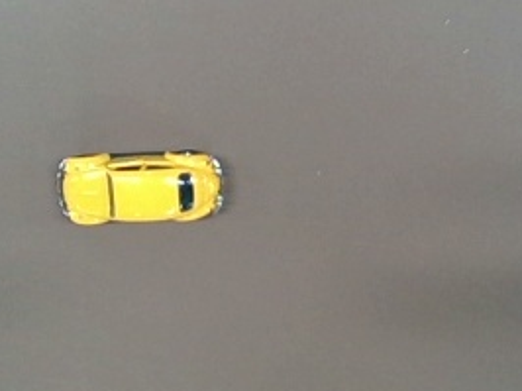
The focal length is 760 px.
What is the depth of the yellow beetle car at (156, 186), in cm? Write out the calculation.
True span ~ 11.0 cm
Edges: (58, 189), (222, 185)
Span in pixels = sqrt((222 - 58)**2 + (189 - 185)**2) = 164 px
Depth = focal length * true span / span in pixels = 760 * 11.0 / 164 = 51.0 cm
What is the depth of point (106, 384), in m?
0.557
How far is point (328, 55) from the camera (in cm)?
51.1
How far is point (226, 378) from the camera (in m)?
0.553
